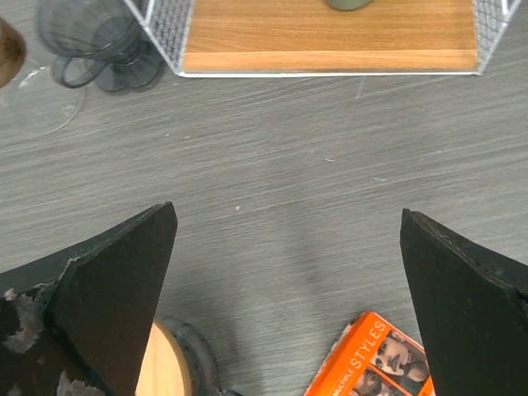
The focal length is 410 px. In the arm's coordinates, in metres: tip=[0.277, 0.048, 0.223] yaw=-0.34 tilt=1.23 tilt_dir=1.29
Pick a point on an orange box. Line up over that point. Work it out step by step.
Orange box: pixel (375, 362)
Spot straight below the gripper: (329, 275)
Gap right in the picture ~ 0.034 m
Gap up in the picture ~ -0.065 m
Picture right, in the arm's axes = (cos(yaw), sin(yaw)) = (cos(-0.34), sin(-0.34)) = (0.943, -0.333)
Picture up, in the arm's axes = (-sin(yaw), cos(yaw)) = (0.333, 0.943)
Move = gap right * picture right + gap up * picture up = 0.034 * (0.943, -0.333) + (-0.065) * (0.333, 0.943) = (0.010, -0.073) m
New position = tip + move = (0.277, 0.048) + (0.010, -0.073) = (0.287, -0.025) m
Distance to move = sqrt(0.010**2 + (-0.073)**2) = 0.074 m
Lined up already (within 0.02 m)? 0.074 >= 0.02, so no
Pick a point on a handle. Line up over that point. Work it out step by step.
Handle: pixel (60, 66)
Spot straight below the gripper: (329, 275)
Gap right in the picture ~ -0.240 m
Gap up in the picture ~ 0.184 m
Picture right, in the arm's axes = (cos(yaw), sin(yaw)) = (cos(-0.34), sin(-0.34)) = (0.943, -0.333)
Picture up, in the arm's axes = (-sin(yaw), cos(yaw)) = (0.333, 0.943)
Move = gap right * picture right + gap up * picture up = -0.240 * (0.943, -0.333) + 0.184 * (0.333, 0.943) = (-0.165, 0.253) m
New position = tip + move = (0.277, 0.048) + (-0.165, 0.253) = (0.112, 0.301) m
Distance to move = sqrt((-0.165)**2 + 0.253**2) = 0.302 m
Lined up already (within 0.02 m)? 0.302 >= 0.02, so no
